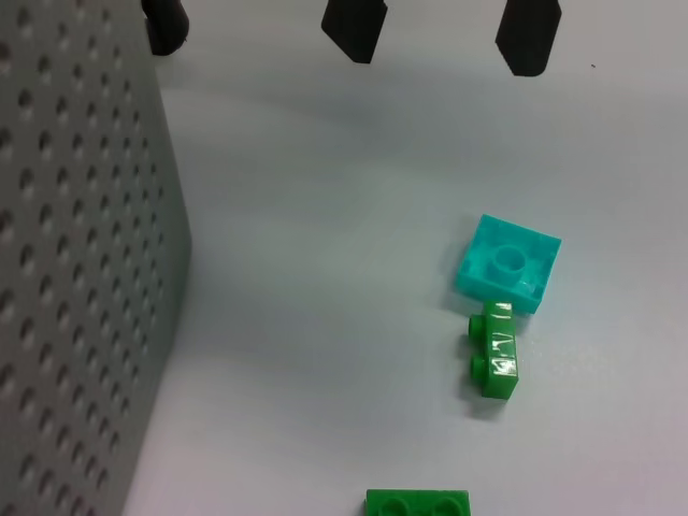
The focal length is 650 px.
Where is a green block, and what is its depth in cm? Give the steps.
Location: (492, 364)
Edges: (490, 301), (495, 397)
Span in the image = sqrt((495 - 490)^2 + (397 - 301)^2) = 96 px
Physical span ≈ 3.3 cm
Distance = focal length * physical span / span in the image = 650 * 3.3 / 96 = 22.3 cm
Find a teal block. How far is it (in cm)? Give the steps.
Location: (510, 258)
Edges: (466, 252), (548, 279)
Span in the image = sqrt((548 - 466)^2 + (279 - 252)^2) = 86 px
Physical span ≈ 3.1 cm
Distance = focal length * physical span / span in the image = 650 * 3.1 / 86 = 23.4 cm
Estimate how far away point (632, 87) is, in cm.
32.4
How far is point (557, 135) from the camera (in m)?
0.304
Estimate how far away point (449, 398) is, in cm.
22.8
